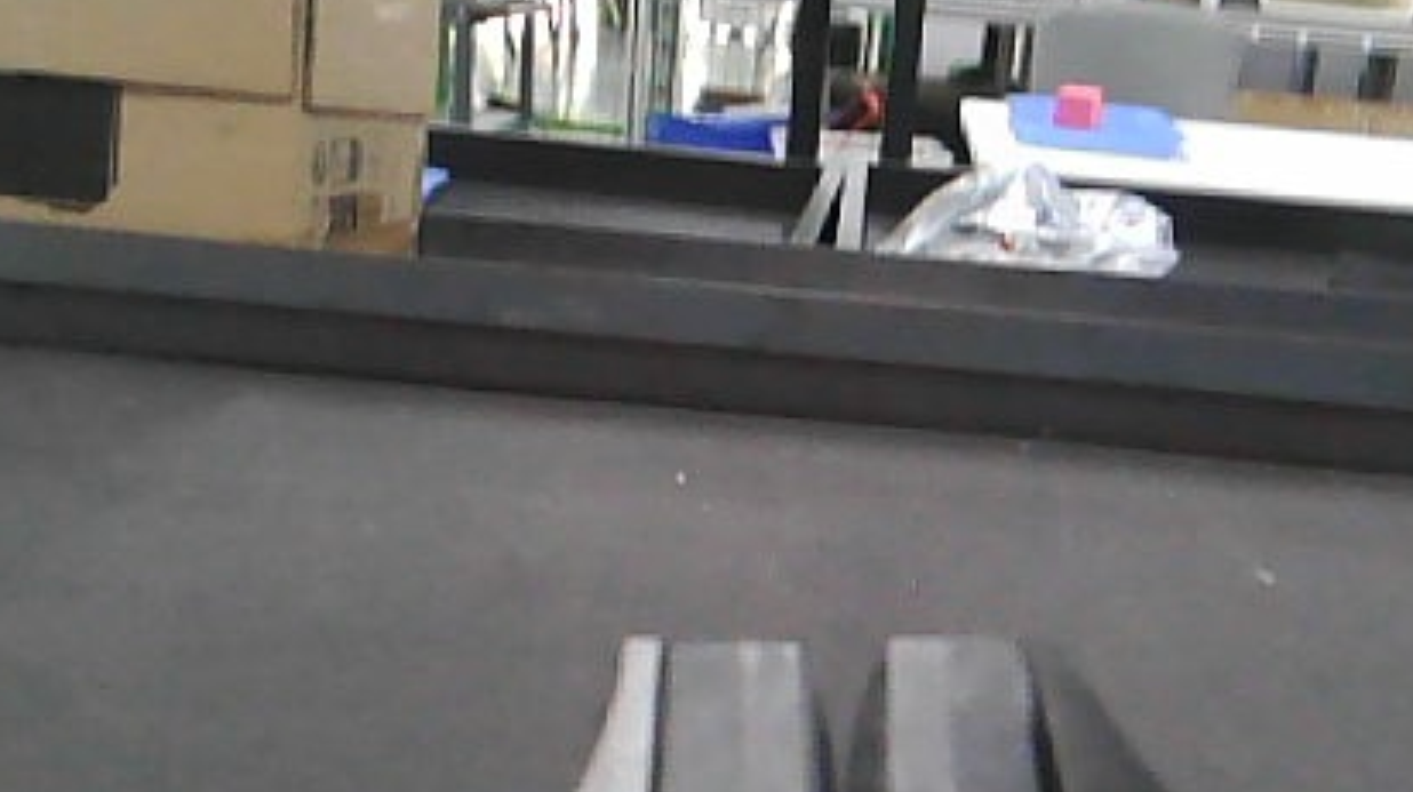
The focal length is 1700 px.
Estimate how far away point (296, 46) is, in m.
1.044
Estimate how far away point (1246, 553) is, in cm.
91.9
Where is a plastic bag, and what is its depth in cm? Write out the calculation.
Position in the image: (1013, 214)
Endpoints: (918, 206), (1170, 229)
Size in pixels = √((1170 - 918)² + (229 - 206)²) = 253 px
True size ≈ 27.6 cm
Depth = focal length × true size / size in pixels = 1700 × 27.6 / 253 = 185.5 cm
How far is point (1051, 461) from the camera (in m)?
1.036
